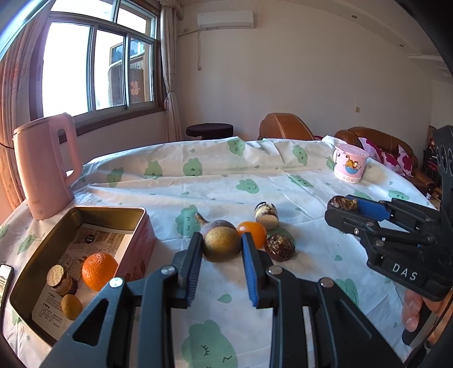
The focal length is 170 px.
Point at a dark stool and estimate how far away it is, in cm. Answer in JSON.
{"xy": [209, 130], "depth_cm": 194.7}
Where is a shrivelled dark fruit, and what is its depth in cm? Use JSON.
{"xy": [340, 202], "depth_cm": 13.8}
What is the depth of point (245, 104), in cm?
222.5
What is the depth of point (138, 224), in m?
0.174
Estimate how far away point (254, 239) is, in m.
0.191
